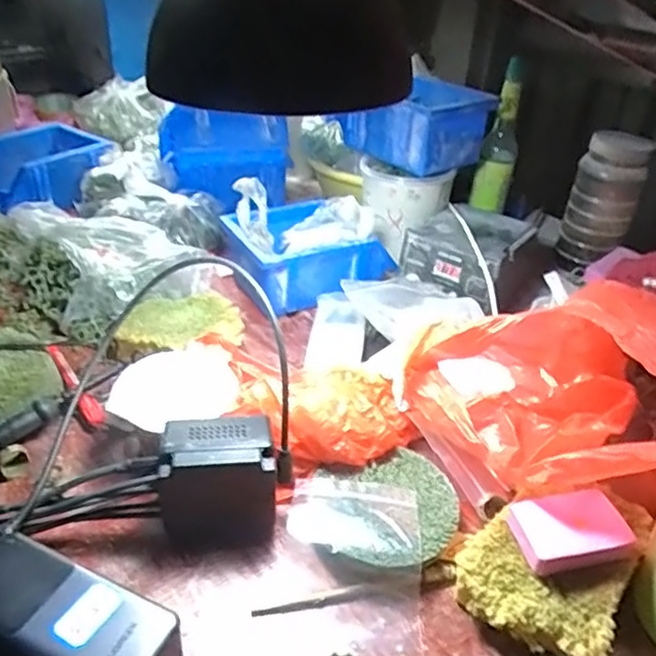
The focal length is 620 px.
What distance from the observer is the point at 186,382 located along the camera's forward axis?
1.726ft

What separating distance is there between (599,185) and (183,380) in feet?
1.874

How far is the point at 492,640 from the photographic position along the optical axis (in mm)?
399

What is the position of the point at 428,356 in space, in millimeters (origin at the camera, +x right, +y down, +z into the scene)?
(79, 23, 488)

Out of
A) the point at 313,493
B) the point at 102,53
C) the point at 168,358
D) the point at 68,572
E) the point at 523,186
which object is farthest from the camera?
the point at 523,186

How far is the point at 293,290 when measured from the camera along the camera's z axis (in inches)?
27.12

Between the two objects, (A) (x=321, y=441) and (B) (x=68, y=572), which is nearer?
(B) (x=68, y=572)

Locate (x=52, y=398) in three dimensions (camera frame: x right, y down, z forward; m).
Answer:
(-0.227, 0.058, 0.513)

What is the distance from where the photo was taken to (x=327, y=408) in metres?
0.471

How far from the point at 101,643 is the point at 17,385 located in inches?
9.86

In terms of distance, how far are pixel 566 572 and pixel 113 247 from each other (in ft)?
1.821

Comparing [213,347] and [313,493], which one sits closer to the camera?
[313,493]

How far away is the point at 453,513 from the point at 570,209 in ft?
1.687

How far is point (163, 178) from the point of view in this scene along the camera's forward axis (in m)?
0.849

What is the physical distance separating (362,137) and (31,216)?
411 millimetres

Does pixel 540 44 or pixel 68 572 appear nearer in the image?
pixel 68 572

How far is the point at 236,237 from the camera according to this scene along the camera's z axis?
70.2 cm

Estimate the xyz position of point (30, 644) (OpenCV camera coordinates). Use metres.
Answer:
(-0.158, 0.168, 0.330)

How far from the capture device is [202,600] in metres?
0.413

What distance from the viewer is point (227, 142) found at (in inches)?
32.40

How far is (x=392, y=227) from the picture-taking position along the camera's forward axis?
769mm

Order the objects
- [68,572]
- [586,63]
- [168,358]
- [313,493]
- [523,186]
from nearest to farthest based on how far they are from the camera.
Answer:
[68,572] < [313,493] < [168,358] < [586,63] < [523,186]

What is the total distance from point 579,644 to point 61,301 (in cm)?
53.9
